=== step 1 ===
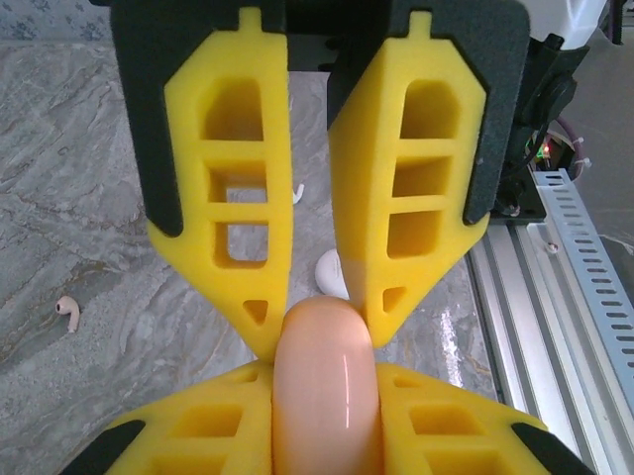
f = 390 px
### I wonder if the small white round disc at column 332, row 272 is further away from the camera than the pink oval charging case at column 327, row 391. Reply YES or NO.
YES

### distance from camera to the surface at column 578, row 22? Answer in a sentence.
The camera depth at the surface at column 578, row 22 is 27.4 centimeters.

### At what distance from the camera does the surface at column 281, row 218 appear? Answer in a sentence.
The distance from the camera to the surface at column 281, row 218 is 7.2 centimeters.

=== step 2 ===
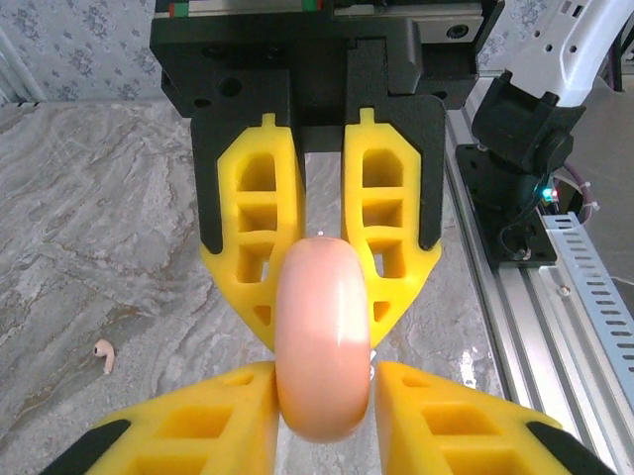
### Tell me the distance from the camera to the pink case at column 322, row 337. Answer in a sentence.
From the lens, the pink case at column 322, row 337 is about 7.0 centimeters away.

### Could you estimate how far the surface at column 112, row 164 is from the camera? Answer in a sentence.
Seen from the camera, the surface at column 112, row 164 lies at a depth of 52.8 centimeters.

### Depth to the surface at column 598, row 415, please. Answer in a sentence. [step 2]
From where the picture was taken, the surface at column 598, row 415 is about 31.0 centimeters away.

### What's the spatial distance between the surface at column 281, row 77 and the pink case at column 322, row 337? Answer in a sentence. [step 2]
Going straight from the surface at column 281, row 77 to the pink case at column 322, row 337 covers 6.8 centimeters.

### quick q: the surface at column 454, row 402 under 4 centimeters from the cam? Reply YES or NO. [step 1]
NO

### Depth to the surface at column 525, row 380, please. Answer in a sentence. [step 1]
The distance from the camera to the surface at column 525, row 380 comes out to 30.4 centimeters.

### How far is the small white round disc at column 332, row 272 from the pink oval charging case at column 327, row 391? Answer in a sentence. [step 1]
The direct distance between the small white round disc at column 332, row 272 and the pink oval charging case at column 327, row 391 works out to 27.6 centimeters.

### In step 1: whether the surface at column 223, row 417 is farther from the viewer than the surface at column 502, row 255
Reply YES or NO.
NO

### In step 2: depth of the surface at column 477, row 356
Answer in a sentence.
The distance between the lens and the surface at column 477, row 356 is 34.4 centimeters.

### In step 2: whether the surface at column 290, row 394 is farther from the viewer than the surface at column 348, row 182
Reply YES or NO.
NO

